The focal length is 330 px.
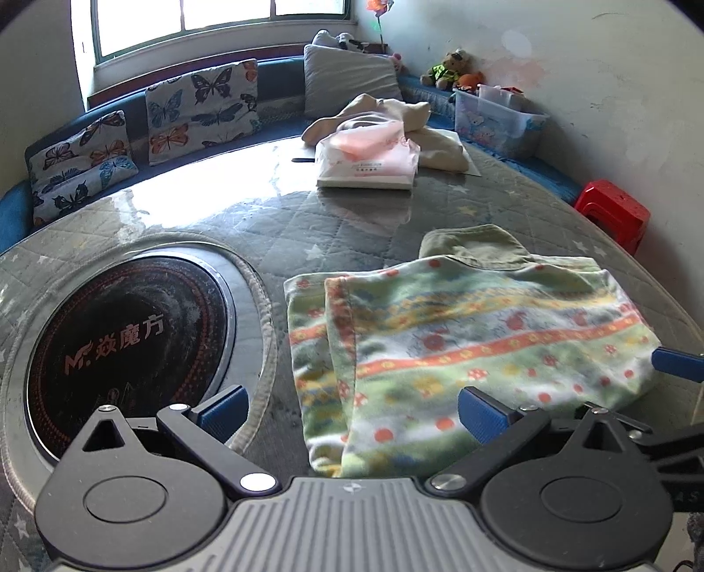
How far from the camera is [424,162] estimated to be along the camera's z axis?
1.449 feet

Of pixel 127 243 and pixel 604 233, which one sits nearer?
pixel 127 243

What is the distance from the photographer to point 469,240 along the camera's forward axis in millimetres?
304

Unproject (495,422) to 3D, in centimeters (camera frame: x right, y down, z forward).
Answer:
(4.9, 3.9, 10.1)

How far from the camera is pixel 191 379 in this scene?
8.48 inches

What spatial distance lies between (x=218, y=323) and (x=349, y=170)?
0.24 m

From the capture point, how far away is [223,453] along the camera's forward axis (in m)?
0.07

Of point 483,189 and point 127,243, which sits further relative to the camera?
point 483,189

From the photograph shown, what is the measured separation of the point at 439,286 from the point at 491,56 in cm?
187.7

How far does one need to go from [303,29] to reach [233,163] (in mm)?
2405

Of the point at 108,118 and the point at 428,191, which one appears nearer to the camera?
the point at 428,191

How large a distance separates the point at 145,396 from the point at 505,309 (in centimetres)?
27.8

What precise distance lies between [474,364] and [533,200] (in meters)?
0.34

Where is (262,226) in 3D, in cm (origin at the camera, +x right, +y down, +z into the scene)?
(-9.8, -8.8, 33.5)

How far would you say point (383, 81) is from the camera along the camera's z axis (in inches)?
63.98

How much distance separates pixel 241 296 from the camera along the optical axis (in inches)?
10.60

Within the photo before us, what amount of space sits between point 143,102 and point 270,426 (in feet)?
5.96

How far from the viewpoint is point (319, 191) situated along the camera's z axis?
1.271ft

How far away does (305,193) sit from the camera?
384mm

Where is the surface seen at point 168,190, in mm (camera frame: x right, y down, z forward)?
(-274, -175, 403)

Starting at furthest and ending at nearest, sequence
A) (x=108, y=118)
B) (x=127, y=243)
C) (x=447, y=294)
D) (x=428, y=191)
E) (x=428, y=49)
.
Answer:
(x=428, y=49), (x=108, y=118), (x=428, y=191), (x=127, y=243), (x=447, y=294)

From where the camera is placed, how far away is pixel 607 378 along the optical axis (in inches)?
7.47

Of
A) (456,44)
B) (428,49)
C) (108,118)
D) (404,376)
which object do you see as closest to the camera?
(404,376)
